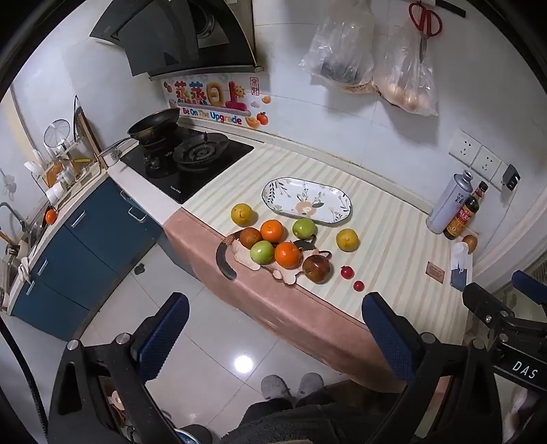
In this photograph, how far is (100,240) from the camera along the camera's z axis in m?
1.01

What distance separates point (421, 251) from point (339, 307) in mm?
334

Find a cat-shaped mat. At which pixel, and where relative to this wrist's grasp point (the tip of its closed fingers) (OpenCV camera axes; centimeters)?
(246, 258), offset (-7.4, 3.4, 41.4)

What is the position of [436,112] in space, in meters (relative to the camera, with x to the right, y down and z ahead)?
(0.396, -0.292, 0.335)

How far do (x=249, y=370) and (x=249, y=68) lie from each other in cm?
140.0

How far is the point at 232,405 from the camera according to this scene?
856 mm

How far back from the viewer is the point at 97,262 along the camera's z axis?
40.52 inches

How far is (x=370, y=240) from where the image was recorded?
567 mm

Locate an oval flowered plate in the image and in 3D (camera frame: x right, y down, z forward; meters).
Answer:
[337, 212], at (0.189, -0.060, 0.618)

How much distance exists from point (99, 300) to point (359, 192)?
1812mm

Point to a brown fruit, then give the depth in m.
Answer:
(250,236), 0.528 m

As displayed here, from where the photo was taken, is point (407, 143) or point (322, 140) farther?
point (322, 140)

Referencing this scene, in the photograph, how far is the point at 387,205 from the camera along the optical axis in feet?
2.12

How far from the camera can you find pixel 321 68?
0.41m

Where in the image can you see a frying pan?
(154, 125)

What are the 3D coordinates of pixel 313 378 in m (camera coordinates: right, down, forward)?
(0.207, 0.789, 0.914)

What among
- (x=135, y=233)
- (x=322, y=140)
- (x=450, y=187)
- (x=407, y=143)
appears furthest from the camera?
(x=135, y=233)

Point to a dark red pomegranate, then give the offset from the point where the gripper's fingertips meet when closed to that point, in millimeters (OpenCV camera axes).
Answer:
[316, 269], offset (94, 49, 333)

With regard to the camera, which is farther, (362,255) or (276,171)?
(276,171)

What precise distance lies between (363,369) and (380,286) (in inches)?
8.91

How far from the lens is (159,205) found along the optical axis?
0.67 m

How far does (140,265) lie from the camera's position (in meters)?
1.38
